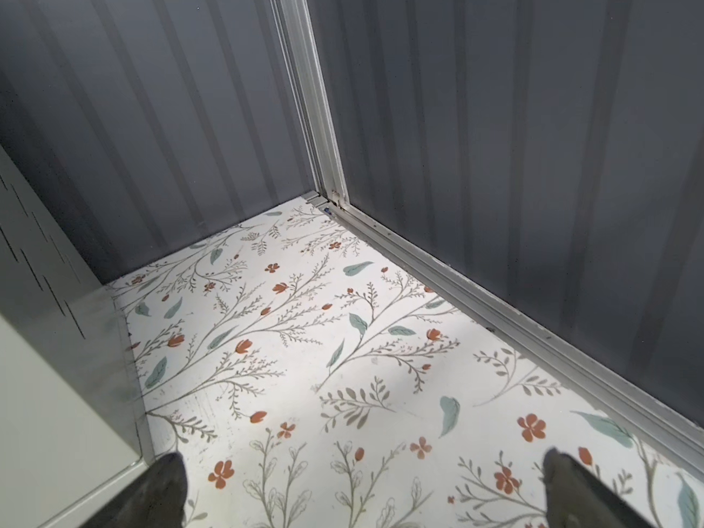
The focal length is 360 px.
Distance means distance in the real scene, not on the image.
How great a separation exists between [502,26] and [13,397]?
34.4 centimetres

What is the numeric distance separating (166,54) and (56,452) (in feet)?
1.326

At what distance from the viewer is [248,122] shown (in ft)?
1.679

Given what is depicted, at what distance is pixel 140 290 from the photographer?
43.2cm

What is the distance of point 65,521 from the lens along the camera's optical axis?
221 millimetres

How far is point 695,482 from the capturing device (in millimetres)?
177

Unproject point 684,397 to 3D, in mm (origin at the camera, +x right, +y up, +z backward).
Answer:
(226, -85, -235)

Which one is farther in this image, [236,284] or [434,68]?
[236,284]

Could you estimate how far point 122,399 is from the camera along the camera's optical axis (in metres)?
0.262

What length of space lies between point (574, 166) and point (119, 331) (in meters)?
0.405

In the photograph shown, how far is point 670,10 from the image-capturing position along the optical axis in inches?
6.55

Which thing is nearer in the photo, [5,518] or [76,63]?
[5,518]

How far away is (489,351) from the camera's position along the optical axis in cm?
26.6

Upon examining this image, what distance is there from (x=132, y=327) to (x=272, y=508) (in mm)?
250

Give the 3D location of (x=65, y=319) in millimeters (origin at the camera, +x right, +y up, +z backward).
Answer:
(-181, -33, -239)

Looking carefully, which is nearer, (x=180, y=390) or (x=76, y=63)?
(x=180, y=390)

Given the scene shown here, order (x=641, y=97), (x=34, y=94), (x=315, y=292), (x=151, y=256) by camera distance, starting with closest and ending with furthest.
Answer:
(x=641, y=97) → (x=315, y=292) → (x=34, y=94) → (x=151, y=256)

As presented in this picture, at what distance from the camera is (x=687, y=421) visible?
232mm

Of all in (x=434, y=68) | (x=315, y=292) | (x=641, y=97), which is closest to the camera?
(x=641, y=97)

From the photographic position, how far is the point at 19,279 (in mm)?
205

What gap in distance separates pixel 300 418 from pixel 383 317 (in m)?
0.104

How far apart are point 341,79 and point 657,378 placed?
424 mm

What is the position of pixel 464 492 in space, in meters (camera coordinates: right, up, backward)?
(0.063, -0.119, -0.199)
